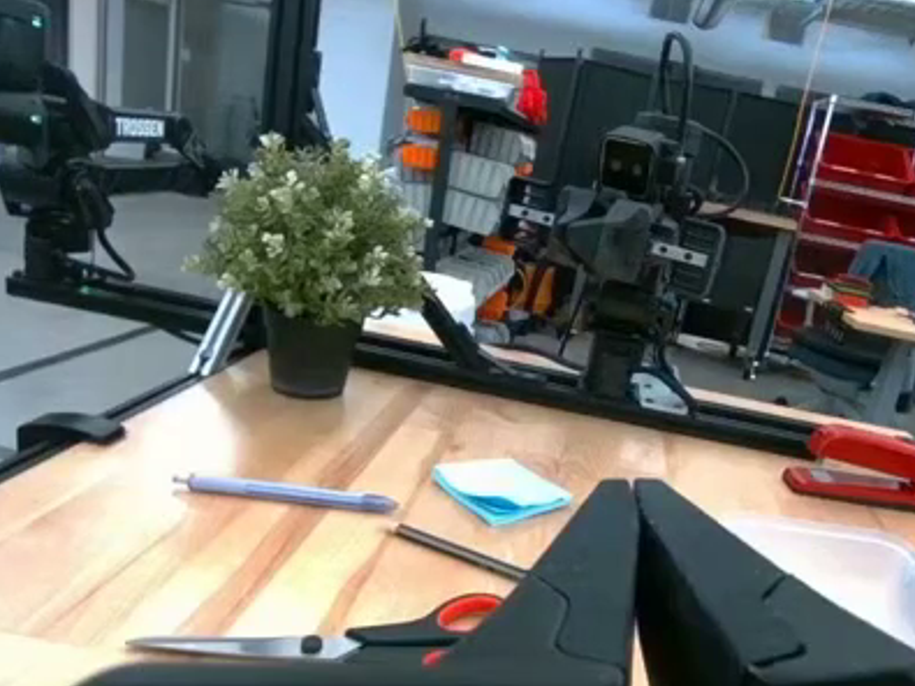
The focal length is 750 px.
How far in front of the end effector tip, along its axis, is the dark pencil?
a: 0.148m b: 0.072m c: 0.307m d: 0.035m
c
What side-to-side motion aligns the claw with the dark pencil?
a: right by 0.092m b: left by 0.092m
b
